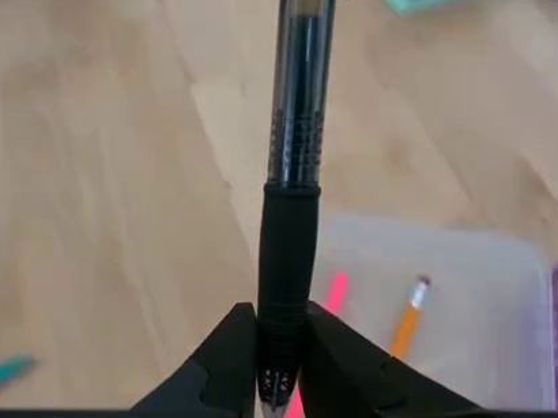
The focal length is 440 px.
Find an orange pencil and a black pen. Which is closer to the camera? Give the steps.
Orange pencil: pixel (407, 320), depth ≈ 23.9 cm
Black pen: pixel (289, 146), depth ≈ 8.4 cm
Compare the depths: 8.4 < 23.9
Closer: black pen
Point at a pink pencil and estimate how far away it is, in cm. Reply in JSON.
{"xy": [336, 293], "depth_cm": 24.8}
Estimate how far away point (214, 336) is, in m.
0.09
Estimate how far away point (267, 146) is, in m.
0.30
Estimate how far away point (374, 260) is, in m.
0.26
